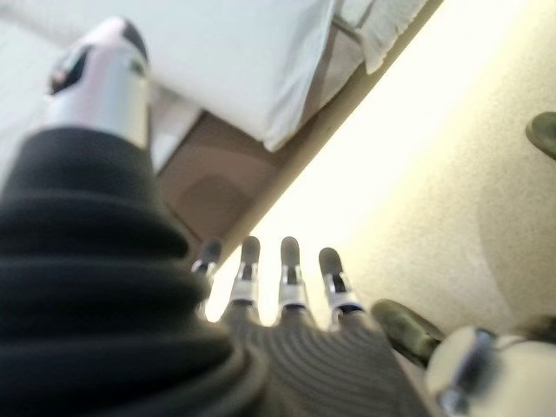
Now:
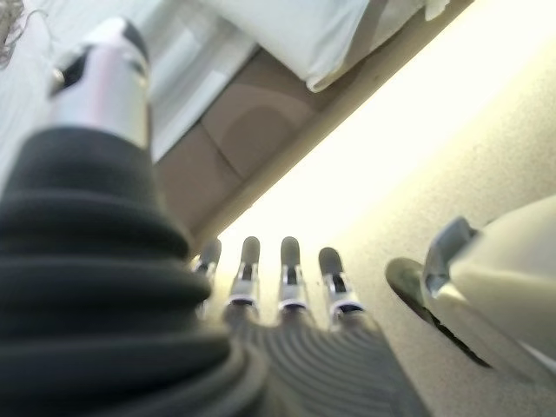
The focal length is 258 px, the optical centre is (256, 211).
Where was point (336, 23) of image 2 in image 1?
[285, 89]
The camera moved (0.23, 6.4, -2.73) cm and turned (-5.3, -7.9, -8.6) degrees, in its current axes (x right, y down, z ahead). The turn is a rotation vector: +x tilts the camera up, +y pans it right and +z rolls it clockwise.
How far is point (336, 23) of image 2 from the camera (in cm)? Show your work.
Match in image 1: (285, 89)
Lens distortion: small
Without the rotation = (285, 89) rotated by (5.3, 7.9, 8.6) degrees = (346, 63)
Shift in y = 63 - 23 = 40 px
Pixels from centre = 63 - 211 = -148 px
Depth = (focal length × move down - pixels from centre × move ahead) / shift = (258 × 6.4 - (-148) × (-2.73)) / 40 = (1651.2 - 404.04) / 40 = 1247.16 / 40 = 31.2 cm
